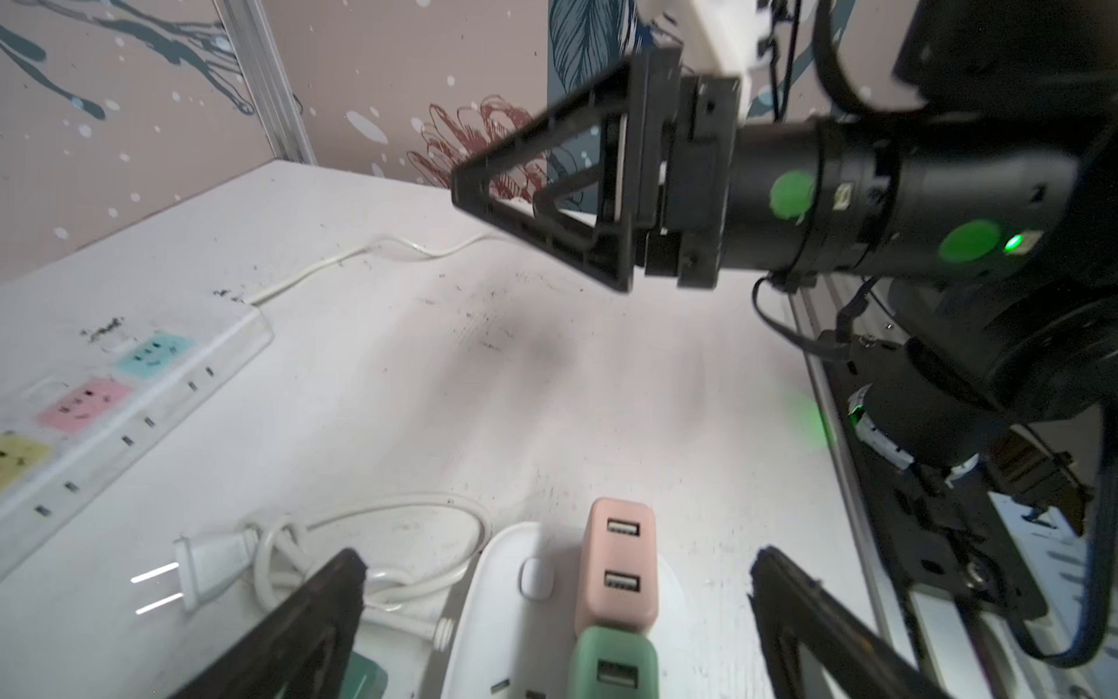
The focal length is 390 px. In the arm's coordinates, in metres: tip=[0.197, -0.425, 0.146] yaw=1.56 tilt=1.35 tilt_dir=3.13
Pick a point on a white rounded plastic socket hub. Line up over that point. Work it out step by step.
White rounded plastic socket hub: pixel (502, 605)
Spot straight below the gripper: (547, 678)
Error right in the picture ≈ -0.019 m
Error up in the picture ≈ 0.024 m
Picture right, in the arm's axes = (cos(yaw), sin(yaw)) = (cos(1.56), sin(1.56)) = (0.011, 1.000)
Picture up, in the arm's axes = (-sin(yaw), cos(yaw)) = (-1.000, 0.011)
Move = error right × picture right + error up × picture up = -0.019 × (0.011, 1.000) + 0.024 × (-1.000, 0.011) = (-0.024, -0.019) m
New position = tip + move = (0.197, -0.425) + (-0.024, -0.019) = (0.173, -0.444) m
Length of the move = √((-0.024)² + (-0.019)²) = 0.031 m
Lined up before moving (within 0.02 m)? 0.031 ≥ 0.02, so no
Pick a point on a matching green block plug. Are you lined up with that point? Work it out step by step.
Matching green block plug: pixel (615, 664)
Spot straight below the gripper: (547, 678)
Error right in the picture ≈ 0.021 m
Error up in the picture ≈ -0.005 m, ignoring height (the point only appears above the landing spot because of the viewpoint)
Picture right, in the arm's axes = (cos(yaw), sin(yaw)) = (cos(1.56), sin(1.56)) = (0.011, 1.000)
Picture up, in the arm's axes = (-sin(yaw), cos(yaw)) = (-1.000, 0.011)
Move = error right × picture right + error up × picture up = 0.021 × (0.011, 1.000) + (-0.005) × (-1.000, 0.011) = (0.005, 0.021) m
New position = tip + move = (0.197, -0.425) + (0.005, 0.021) = (0.202, -0.404) m
Length of the move = √(0.005² + 0.021²) = 0.022 m
Lined up (within 0.02 m)? 0.022 ≥ 0.02, so no
